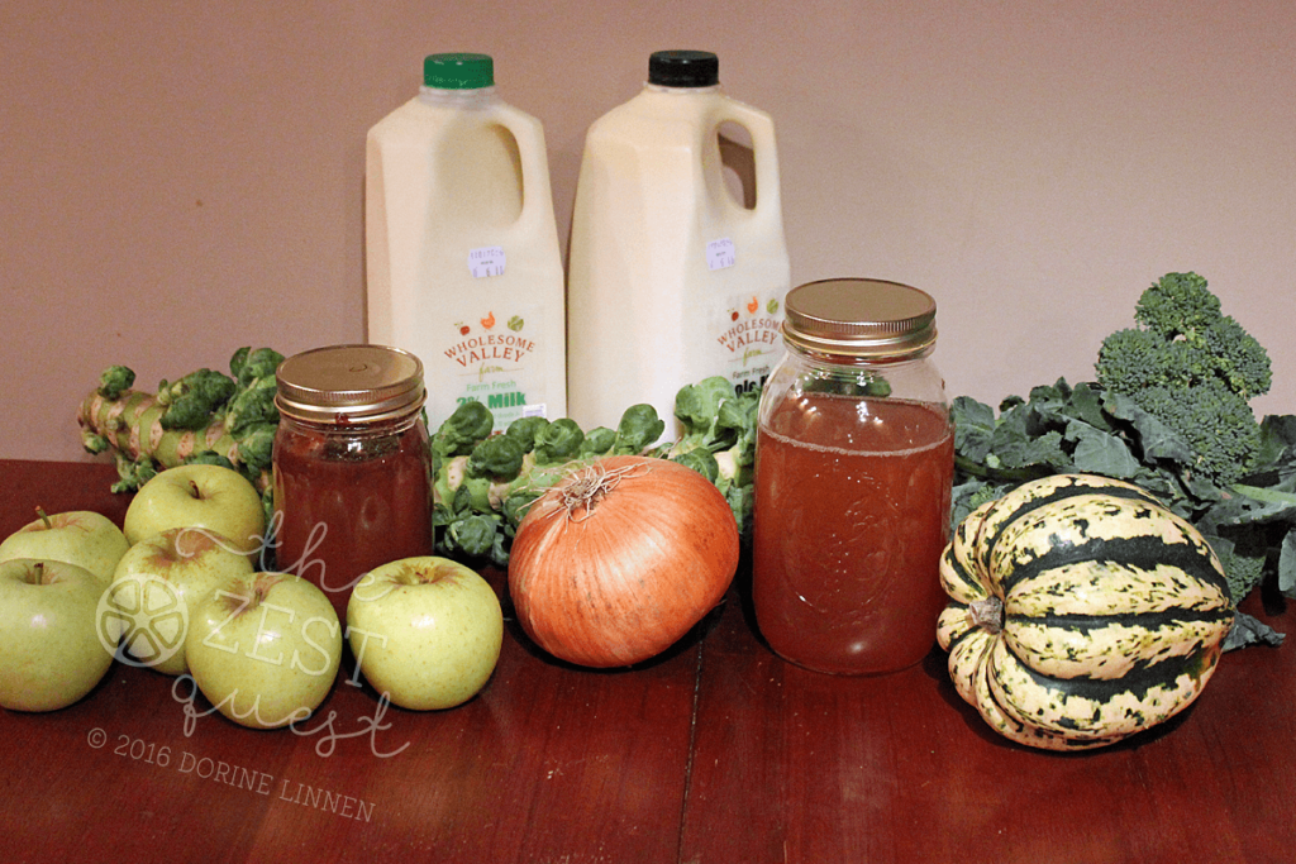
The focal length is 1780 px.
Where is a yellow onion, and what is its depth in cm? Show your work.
Position in the image: (623, 559)
Opposite edges: (519, 619), (723, 497)
Apparent span = √((723 - 519)² + (619 - 497)²) = 238 px
Physical span ≈ 14.0 cm
Depth = focal length × physical span / apparent span = 1780 × 14.0 / 238 = 104.7 cm
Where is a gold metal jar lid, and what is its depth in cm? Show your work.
Position in the image: (859, 318)
Opposite edges: (786, 314), (934, 321)
Apparent span = √((934 - 786)² + (321 - 314)²) = 148 px
Physical span ≈ 8.4 cm
Depth = focal length × physical span / apparent span = 1780 × 8.4 / 148 = 101.0 cm
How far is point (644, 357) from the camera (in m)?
1.209
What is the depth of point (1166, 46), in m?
1.224
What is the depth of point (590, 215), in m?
1.209
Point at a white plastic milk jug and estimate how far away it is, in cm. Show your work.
Position in the image: (671, 248)
Opposite edges: (668, 434), (695, 51)
Apparent span = √((695 - 668)² + (434 - 51)²) = 384 px
Physical span ≈ 25.9 cm
Depth = focal length × physical span / apparent span = 1780 × 25.9 / 384 = 120.1 cm
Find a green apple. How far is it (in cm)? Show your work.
Position in the image: (425, 631)
Opposite edges: (355, 588), (492, 671)
Apparent span = √((492 - 355)² + (671 - 588)²) = 160 px
Physical span ≈ 9.2 cm
Depth = focal length × physical span / apparent span = 1780 × 9.2 / 160 = 102.3 cm
